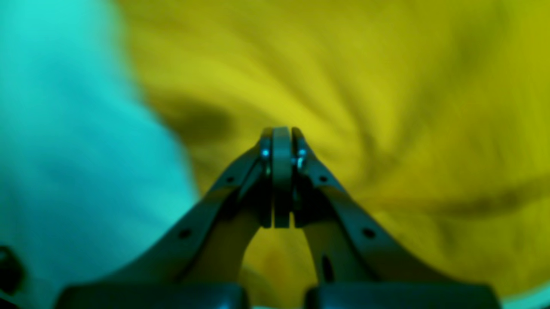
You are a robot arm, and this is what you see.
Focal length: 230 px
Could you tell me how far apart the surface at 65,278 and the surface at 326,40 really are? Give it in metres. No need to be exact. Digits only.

0.42

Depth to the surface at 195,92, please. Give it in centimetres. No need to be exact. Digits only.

17

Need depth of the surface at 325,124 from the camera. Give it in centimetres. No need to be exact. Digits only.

17

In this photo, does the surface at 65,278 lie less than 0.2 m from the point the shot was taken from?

No.

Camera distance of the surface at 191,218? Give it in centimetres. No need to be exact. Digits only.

7

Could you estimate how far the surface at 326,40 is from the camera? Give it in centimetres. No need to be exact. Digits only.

15

